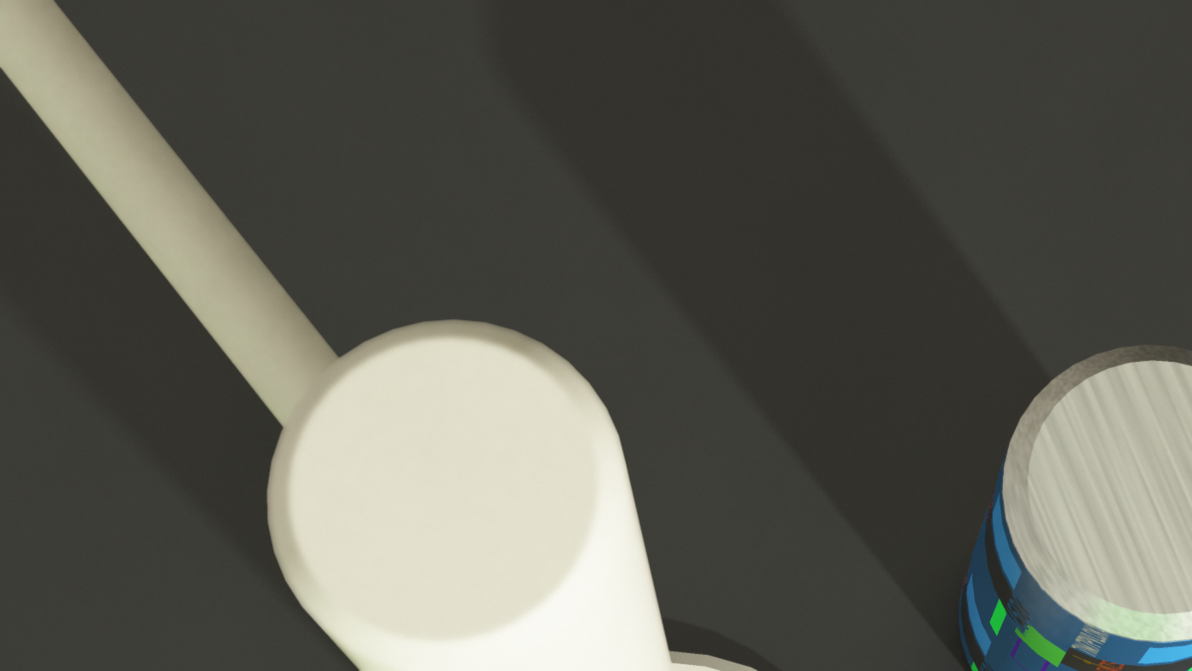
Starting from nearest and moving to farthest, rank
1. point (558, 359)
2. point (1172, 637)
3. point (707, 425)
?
point (558, 359) → point (1172, 637) → point (707, 425)

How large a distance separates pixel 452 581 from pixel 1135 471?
0.969 ft

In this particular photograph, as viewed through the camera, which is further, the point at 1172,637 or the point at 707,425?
the point at 707,425

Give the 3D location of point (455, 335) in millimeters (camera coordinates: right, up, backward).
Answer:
(-11, 0, -215)

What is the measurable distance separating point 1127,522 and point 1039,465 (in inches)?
0.71

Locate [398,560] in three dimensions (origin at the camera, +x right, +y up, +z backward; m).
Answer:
(-0.015, -0.017, -0.210)

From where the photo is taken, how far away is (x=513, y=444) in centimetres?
21.2

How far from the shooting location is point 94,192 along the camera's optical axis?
65.5 cm

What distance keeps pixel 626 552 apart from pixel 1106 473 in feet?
0.924

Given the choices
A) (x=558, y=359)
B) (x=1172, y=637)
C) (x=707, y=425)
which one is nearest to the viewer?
(x=558, y=359)

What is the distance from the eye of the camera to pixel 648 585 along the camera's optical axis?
0.808 feet

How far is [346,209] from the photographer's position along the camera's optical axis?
650 millimetres

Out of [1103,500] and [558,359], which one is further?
[1103,500]

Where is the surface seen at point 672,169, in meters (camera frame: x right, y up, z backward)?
(0.018, 0.039, -0.648)

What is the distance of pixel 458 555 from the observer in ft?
0.689

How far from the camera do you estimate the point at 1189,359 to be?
0.492 metres

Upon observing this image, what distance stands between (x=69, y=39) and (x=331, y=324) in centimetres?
31.3

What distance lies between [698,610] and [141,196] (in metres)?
0.313

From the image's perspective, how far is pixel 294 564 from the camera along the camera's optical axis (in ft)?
0.694

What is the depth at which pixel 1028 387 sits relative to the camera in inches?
24.74

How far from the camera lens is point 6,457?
0.639 m

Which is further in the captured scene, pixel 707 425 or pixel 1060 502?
pixel 707 425

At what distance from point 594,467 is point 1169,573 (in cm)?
28.8
